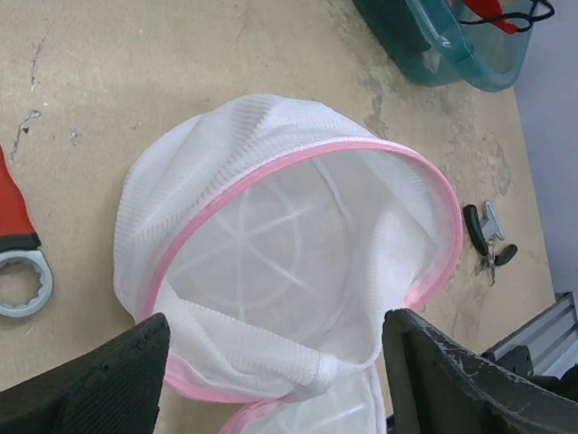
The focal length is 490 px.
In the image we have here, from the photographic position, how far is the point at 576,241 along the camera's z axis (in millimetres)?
680

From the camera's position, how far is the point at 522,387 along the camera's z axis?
0.09m

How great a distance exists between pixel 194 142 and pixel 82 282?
3.67 inches

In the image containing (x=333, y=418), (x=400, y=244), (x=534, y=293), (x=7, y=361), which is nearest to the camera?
(x=7, y=361)

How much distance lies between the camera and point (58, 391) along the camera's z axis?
0.09 meters

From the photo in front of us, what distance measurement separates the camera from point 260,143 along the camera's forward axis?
7.97 inches

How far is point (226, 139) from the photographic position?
220 millimetres

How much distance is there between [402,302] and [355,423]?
13.1 centimetres

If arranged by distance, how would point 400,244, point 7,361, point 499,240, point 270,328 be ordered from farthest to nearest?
point 499,240 > point 270,328 > point 400,244 > point 7,361

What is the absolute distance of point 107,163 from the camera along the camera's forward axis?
0.880ft

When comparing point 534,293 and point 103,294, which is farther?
point 534,293

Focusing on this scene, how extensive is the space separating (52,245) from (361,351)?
0.16 meters

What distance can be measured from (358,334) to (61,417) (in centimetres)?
18.6

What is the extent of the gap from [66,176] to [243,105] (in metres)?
0.10

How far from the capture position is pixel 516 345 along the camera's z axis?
558 mm

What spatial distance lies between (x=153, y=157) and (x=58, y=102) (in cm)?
6.4

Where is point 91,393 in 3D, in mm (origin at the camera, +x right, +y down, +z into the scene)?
(-39, 34, 95)

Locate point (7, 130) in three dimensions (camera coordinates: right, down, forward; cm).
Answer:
(-13.4, -4.1, 23.8)

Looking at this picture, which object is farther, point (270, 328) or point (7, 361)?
point (270, 328)

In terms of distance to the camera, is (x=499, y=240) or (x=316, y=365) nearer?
(x=316, y=365)

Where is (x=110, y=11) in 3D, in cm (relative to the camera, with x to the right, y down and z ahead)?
(-10.1, -11.7, 28.6)

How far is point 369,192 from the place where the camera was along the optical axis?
0.942 feet

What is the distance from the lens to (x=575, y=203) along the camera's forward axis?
26.64 inches
